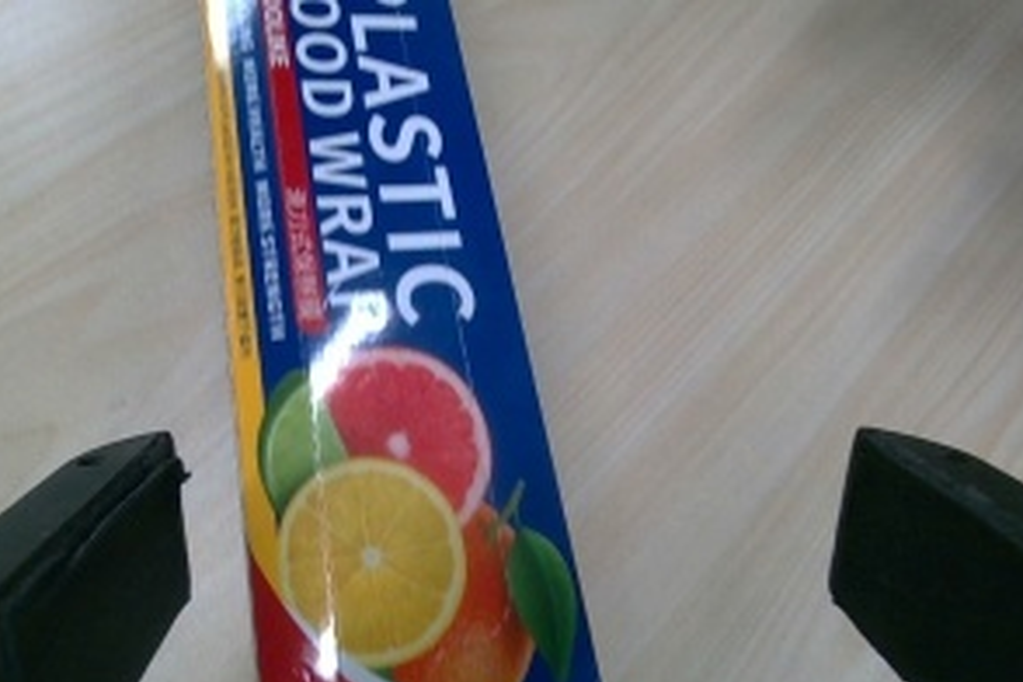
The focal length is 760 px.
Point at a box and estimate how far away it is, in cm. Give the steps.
Position in the image: (394, 506)
Edge pixels: (242, 433), (536, 404)
Size in the image = √((536 − 242)² + (433 − 404)²) = 295 px
Actual size ≈ 5.0 cm
Depth = focal length × actual size / size in the image = 760 × 5.0 / 295 = 12.9 cm
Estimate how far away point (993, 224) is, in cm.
23.2
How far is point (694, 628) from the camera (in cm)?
17.6
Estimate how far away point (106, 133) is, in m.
0.196
